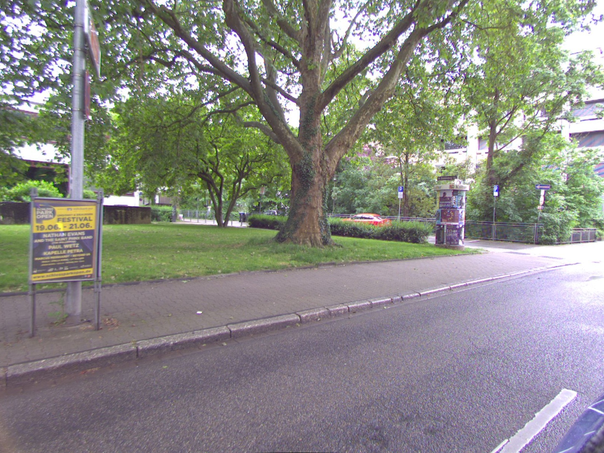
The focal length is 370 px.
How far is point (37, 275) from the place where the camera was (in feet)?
13.7

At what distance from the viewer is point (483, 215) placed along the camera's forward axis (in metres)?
26.2

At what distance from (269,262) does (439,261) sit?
615 cm

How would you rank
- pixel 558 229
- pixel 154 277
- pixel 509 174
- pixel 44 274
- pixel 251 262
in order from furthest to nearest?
pixel 509 174 > pixel 558 229 > pixel 251 262 > pixel 154 277 > pixel 44 274

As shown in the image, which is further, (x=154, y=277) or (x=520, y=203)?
(x=520, y=203)

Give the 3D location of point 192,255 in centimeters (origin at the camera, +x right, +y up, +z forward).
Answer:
(-284, -73, 971)

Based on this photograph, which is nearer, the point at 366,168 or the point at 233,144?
the point at 233,144

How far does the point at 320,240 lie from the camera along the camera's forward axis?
1237cm

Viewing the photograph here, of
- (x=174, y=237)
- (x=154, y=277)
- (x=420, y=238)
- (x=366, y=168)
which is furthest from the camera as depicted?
(x=366, y=168)

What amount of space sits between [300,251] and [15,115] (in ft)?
30.2

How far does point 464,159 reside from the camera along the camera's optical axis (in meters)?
41.8

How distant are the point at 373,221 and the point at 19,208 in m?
22.7

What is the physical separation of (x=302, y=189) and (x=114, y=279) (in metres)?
6.78

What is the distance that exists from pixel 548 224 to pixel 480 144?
2275 cm

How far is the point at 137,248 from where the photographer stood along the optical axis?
11.2m

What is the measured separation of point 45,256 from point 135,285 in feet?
8.99

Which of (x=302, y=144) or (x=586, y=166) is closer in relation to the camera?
(x=302, y=144)

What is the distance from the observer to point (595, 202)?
29917mm

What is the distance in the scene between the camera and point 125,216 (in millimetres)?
25719

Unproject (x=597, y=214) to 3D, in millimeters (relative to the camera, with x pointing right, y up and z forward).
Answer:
(21912, 853, 28004)

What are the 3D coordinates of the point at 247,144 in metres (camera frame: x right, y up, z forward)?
(-3.67, 5.31, 25.22)

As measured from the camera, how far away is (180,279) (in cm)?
745

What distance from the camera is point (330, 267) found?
9899 millimetres
